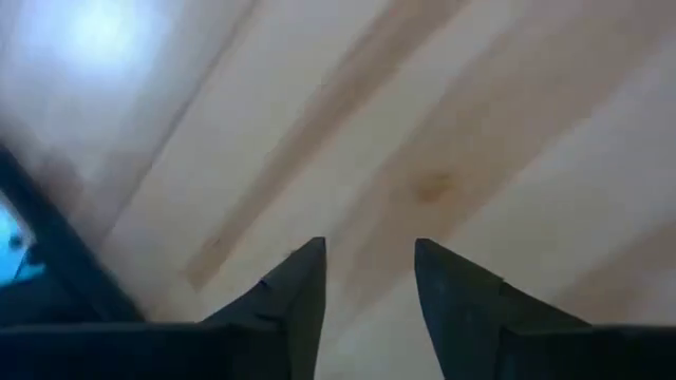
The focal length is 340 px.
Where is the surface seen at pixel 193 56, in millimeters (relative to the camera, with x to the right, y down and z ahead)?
(-76, -71, 176)

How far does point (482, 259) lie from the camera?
141 millimetres

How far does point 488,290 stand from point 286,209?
11.5 centimetres

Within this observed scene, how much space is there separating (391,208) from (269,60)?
9.0 centimetres

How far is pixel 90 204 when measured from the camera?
0.721 ft

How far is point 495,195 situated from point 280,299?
10.3cm

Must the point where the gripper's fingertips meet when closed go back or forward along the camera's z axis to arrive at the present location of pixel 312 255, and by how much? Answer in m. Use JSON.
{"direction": "back", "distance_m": 0.020}

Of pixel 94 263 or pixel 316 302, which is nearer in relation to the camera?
pixel 316 302

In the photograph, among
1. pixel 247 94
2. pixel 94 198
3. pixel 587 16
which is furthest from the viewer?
pixel 94 198

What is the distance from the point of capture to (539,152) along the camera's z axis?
12.9 centimetres

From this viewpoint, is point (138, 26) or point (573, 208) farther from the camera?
point (138, 26)

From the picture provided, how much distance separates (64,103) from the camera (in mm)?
215

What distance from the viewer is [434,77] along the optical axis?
0.452 feet

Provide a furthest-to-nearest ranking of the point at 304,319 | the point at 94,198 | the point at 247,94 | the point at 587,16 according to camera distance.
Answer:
the point at 94,198 > the point at 247,94 > the point at 587,16 > the point at 304,319

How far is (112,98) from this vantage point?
200 millimetres

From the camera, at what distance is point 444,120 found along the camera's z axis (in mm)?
139

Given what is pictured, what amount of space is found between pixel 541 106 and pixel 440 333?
0.093 metres

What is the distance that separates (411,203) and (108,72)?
190mm

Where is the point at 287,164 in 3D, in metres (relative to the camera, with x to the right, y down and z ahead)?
(-0.026, -0.014, 0.166)

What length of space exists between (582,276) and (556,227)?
0.069 ft

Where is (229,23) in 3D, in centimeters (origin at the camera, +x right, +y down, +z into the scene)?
(-5.4, -8.3, 16.6)

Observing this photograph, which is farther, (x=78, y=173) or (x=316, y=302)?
(x=78, y=173)

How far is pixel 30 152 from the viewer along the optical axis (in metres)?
0.233

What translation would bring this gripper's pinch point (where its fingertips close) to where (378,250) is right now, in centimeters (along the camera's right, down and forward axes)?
(0.7, 0.7, 4.7)

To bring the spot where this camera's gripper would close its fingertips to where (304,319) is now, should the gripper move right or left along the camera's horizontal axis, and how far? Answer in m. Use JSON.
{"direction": "left", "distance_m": 0.018}

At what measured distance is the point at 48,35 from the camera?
0.211 metres

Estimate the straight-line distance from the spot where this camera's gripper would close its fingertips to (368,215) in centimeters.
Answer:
4.7
